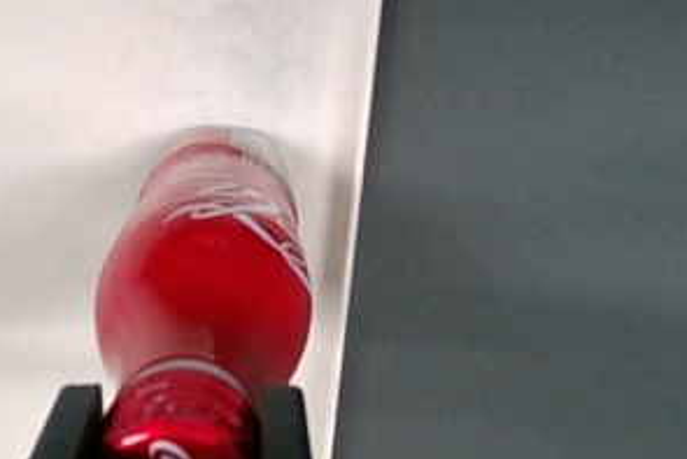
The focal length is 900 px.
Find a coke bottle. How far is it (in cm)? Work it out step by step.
Pixel: (206, 290)
Edges: (101, 348), (303, 348)
Span in pixels = 303 - 101 = 202 px
True span ~ 4.2 cm
Depth = focal length * true span / span in pixels = 900 * 4.2 / 202 = 18.7 cm
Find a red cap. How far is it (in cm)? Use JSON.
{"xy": [180, 448], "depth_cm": 12.9}
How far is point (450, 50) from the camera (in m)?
0.316
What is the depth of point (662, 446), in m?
0.336
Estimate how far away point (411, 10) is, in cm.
31.5
